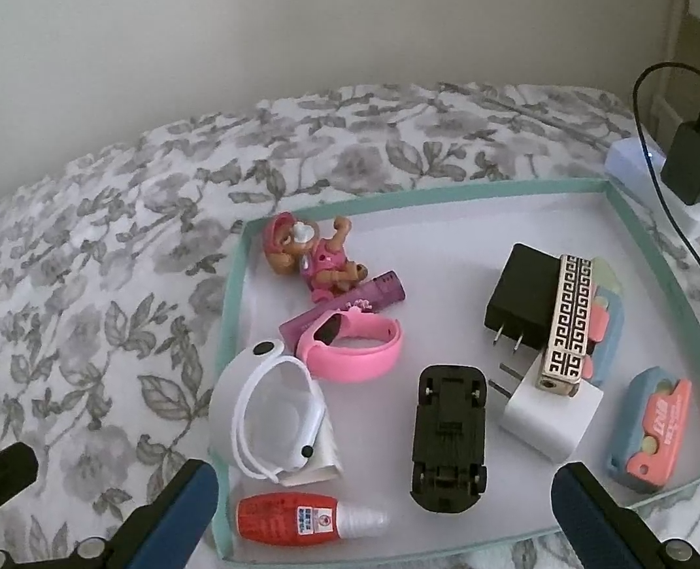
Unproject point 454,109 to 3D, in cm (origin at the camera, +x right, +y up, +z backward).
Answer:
(11.3, 20.2, -41.7)

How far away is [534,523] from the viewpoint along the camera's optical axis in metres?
0.158

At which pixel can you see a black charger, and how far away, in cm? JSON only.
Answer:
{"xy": [525, 297], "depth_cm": 21.3}

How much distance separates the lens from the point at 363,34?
0.479 metres

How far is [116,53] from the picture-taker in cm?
48.8

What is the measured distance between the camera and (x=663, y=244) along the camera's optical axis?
257 millimetres

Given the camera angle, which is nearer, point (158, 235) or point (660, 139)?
point (158, 235)

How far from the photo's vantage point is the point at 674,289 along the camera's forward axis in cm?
20.2

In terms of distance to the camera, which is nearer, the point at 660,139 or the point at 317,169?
the point at 317,169

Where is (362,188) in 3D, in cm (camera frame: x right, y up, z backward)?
(1.0, 8.4, -34.3)

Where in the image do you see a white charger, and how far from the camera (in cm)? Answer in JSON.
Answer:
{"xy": [548, 424], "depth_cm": 16.6}

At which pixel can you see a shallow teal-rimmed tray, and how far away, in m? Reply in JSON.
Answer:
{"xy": [234, 303], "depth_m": 0.255}

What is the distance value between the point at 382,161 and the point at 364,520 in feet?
0.975

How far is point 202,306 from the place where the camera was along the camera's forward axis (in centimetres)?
29.3

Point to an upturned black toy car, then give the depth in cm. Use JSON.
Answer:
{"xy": [450, 437], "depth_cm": 17.3}

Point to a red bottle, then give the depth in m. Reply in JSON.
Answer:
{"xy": [302, 517], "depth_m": 0.165}

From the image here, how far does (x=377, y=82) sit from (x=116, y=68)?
421 mm

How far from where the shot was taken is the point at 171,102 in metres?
0.555

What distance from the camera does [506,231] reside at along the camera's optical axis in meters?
0.282

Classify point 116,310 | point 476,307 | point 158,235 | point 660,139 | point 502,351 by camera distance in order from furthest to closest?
point 660,139
point 158,235
point 116,310
point 476,307
point 502,351

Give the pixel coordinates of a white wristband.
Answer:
[263,414]

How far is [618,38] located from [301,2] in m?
0.440

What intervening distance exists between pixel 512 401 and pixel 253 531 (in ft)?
0.468
